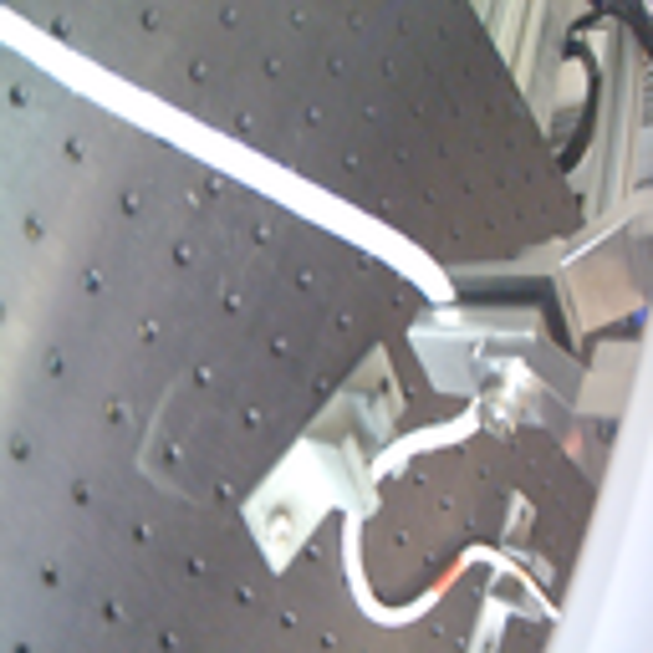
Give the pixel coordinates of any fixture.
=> (x=318, y=471)
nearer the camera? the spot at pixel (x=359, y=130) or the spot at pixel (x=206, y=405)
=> the spot at pixel (x=206, y=405)
